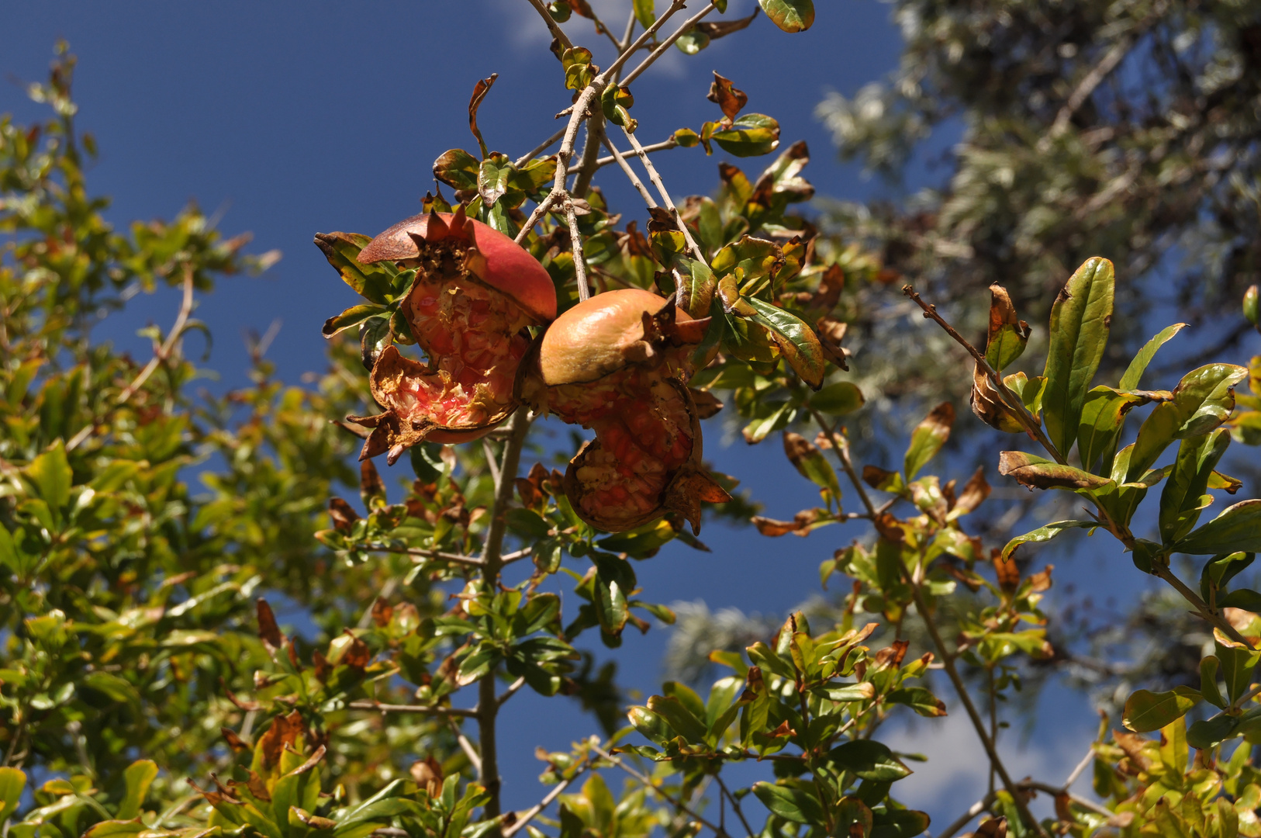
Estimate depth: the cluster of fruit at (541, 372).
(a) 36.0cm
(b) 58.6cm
a
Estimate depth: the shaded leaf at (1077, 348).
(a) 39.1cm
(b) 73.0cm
a
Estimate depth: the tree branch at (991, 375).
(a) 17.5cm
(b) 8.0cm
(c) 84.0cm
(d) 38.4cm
d
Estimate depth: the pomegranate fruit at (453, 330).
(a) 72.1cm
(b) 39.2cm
b
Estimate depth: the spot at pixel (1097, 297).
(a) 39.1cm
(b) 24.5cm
a
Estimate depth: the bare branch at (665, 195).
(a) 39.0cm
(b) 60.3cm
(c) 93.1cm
a
